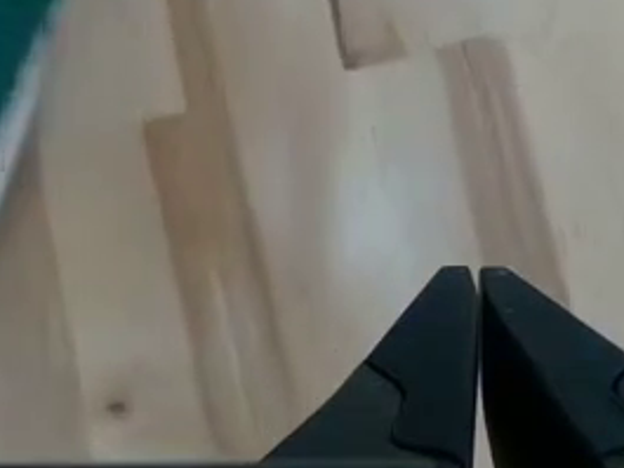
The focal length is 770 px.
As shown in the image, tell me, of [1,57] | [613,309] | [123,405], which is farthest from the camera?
[123,405]

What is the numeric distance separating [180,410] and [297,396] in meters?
0.03

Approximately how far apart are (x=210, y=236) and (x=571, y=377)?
150mm

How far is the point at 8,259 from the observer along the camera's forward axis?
0.22 meters

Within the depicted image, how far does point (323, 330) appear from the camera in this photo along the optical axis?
20.5cm

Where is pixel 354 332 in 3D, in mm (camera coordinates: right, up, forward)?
(12, -26, 203)

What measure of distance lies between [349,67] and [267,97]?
24mm

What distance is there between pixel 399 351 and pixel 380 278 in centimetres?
12.4

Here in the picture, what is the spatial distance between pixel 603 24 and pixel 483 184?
0.05 meters

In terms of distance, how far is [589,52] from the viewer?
19.0cm

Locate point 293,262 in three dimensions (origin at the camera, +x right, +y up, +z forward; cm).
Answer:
(-0.4, -0.7, 20.7)

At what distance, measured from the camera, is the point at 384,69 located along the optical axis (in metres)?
0.20

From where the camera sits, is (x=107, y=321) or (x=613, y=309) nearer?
(x=613, y=309)

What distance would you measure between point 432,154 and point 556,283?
4.6 centimetres

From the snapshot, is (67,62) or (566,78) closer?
(566,78)

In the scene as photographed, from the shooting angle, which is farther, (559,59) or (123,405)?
(123,405)

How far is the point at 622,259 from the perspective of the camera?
0.19 metres

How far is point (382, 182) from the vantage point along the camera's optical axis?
0.20 meters

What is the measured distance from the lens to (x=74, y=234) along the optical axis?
8.66 inches

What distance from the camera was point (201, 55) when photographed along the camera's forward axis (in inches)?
8.38

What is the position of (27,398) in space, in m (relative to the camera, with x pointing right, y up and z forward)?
(-0.076, -0.044, 0.222)

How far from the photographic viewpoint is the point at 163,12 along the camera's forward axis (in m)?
0.21

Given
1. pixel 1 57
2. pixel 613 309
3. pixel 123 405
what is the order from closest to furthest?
pixel 1 57 → pixel 613 309 → pixel 123 405
